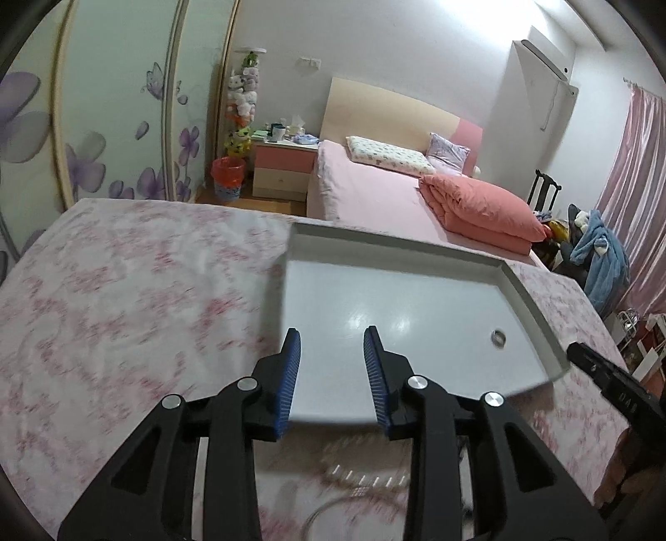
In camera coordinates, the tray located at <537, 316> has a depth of 0.26 m.
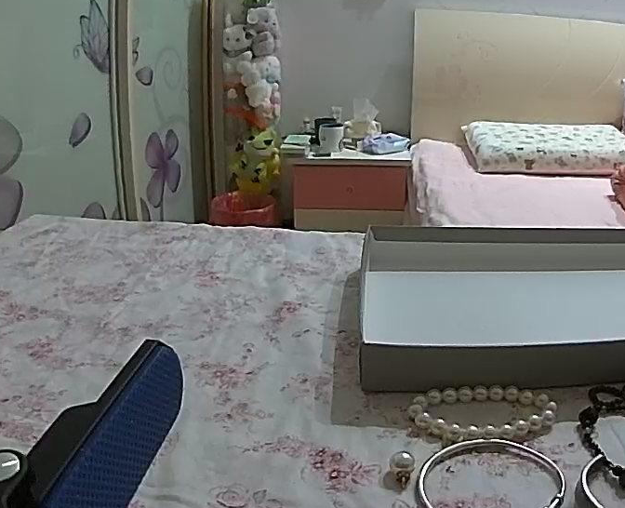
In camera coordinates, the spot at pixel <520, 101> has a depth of 2.24 m.
